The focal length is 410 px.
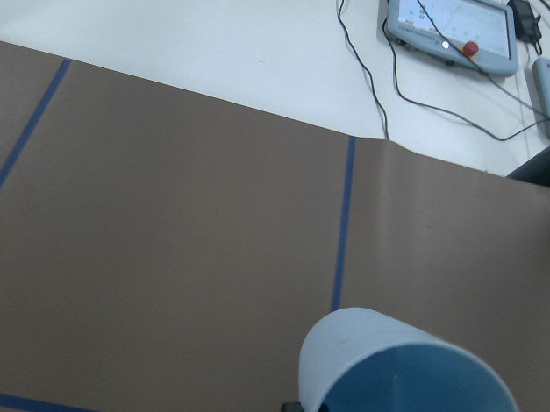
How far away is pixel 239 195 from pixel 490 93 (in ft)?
2.115

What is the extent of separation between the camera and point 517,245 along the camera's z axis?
0.569 m

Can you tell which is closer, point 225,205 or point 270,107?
point 225,205

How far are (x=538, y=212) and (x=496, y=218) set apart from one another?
7.8cm

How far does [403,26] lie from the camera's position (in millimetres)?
837

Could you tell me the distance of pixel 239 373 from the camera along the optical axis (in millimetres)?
418

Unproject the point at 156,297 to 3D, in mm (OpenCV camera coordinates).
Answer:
(-125, 97, 431)

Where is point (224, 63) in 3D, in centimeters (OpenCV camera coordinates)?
(-9.0, -25.3, 72.7)

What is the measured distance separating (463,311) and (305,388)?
1.211 ft

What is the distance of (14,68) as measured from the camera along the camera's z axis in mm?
508

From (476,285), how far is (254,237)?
0.296 metres

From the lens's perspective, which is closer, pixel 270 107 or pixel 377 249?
pixel 377 249

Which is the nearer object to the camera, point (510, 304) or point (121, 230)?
point (121, 230)

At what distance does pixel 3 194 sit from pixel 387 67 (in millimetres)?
694

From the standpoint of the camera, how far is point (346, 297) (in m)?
0.480

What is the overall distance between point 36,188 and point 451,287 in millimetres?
508

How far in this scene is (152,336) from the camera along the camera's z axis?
1.357 ft

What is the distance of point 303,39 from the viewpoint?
79.7 centimetres

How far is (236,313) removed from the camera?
0.443m

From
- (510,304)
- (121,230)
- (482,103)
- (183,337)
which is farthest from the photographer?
(482,103)

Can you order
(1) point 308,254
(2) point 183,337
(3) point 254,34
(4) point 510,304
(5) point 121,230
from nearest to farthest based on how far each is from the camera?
1. (2) point 183,337
2. (5) point 121,230
3. (1) point 308,254
4. (4) point 510,304
5. (3) point 254,34

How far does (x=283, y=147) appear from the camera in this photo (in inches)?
21.64

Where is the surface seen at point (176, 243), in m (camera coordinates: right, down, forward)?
(-0.111, 0.042, 0.461)
